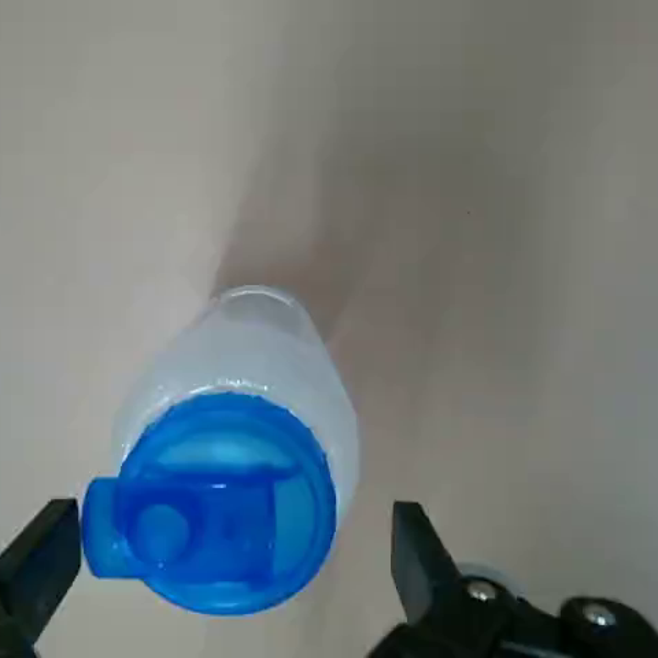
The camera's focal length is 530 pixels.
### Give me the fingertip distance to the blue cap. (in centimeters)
2.2 cm

